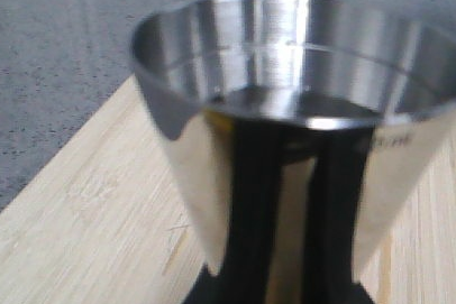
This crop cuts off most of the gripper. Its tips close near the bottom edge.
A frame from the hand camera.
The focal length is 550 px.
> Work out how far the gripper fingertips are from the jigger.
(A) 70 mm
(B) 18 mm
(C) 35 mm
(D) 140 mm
(A) 70 mm
